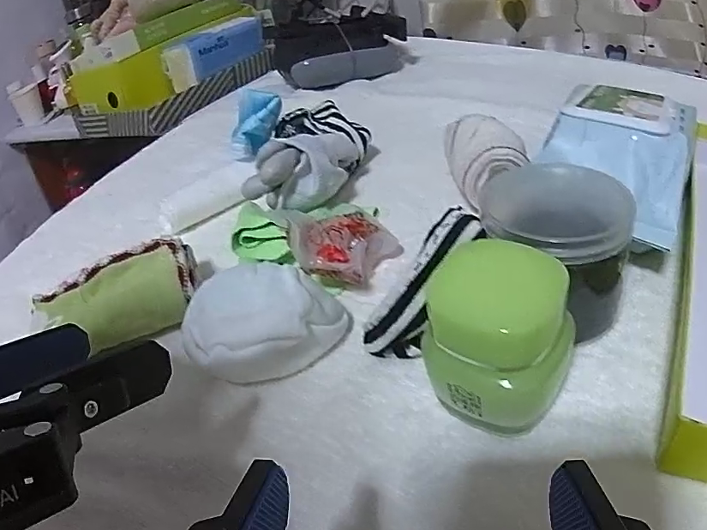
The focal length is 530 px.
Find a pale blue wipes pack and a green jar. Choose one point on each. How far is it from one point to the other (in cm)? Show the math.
Pale blue wipes pack: at (633, 135), depth ~ 24.6 cm
Green jar: at (500, 329), depth ~ 16.8 cm
Gap in the image plane ~ 13.5 cm
Depth gap = 24.6 - 16.8 = 7.8 cm
Straight-line distance = sqrt(gap in the image plane**2 + depth gap**2) = sqrt(13.5**2 + 7.8**2) = 15.6 cm
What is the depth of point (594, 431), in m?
0.201
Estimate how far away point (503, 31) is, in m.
0.689
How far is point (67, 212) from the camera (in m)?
0.420
